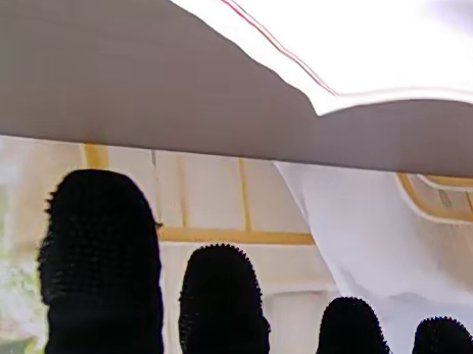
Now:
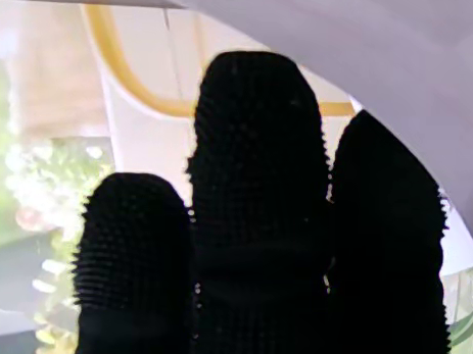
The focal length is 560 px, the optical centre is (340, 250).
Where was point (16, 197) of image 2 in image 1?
out of view
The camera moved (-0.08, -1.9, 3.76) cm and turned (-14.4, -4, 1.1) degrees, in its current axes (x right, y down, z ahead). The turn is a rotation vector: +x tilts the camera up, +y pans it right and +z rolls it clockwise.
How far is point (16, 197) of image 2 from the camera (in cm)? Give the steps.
In image 1: out of view, so can't triangulate
Depth by eye ≈ 32.4 cm
